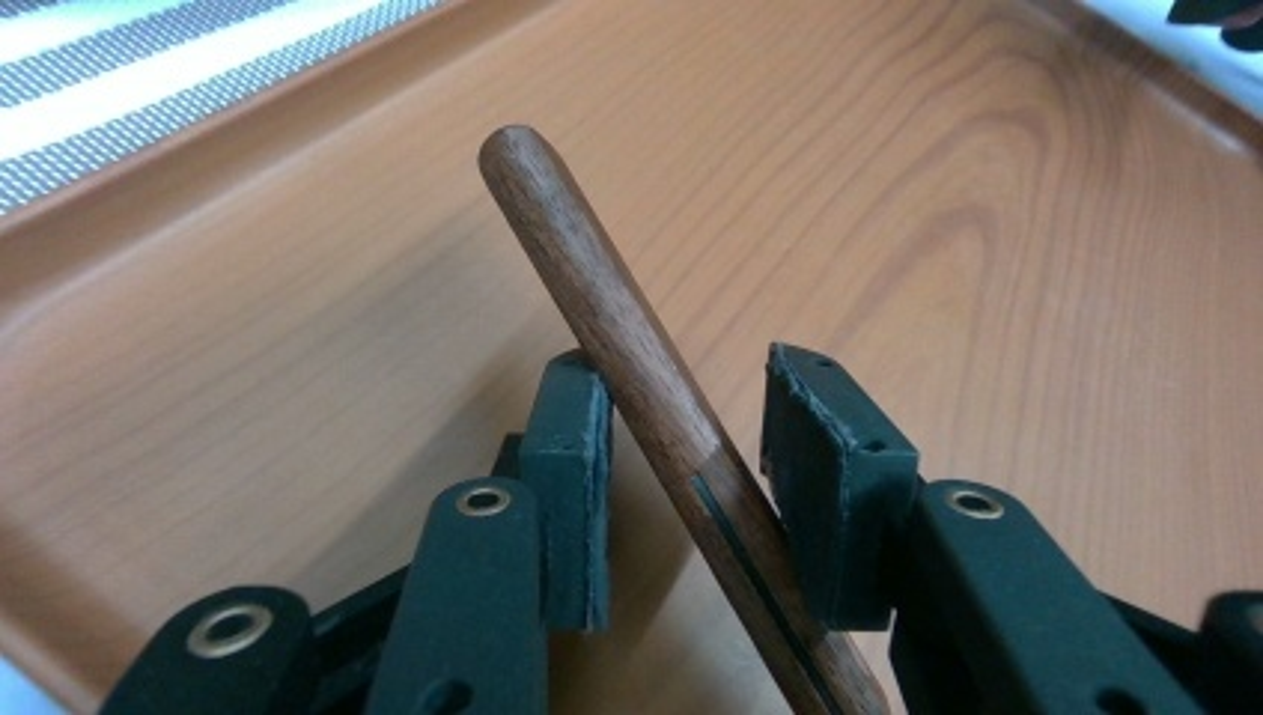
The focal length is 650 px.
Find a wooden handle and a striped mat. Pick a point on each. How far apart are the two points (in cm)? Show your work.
Wooden handle: at (627, 370), depth ≈ 8.4 cm
Striped mat: at (132, 102), depth ≈ 13.3 cm
Offset across the image ≈ 11.7 cm
Depth offset = 13.3 − 8.4 = 4.9 cm
Distance = √(offset across the image² + depth offset²) = √(11.7² + 4.9²) = 12.7 cm
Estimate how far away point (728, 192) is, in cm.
16.8
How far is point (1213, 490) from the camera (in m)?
0.166
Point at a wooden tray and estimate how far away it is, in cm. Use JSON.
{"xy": [966, 195], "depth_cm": 20.0}
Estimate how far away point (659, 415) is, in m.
0.083
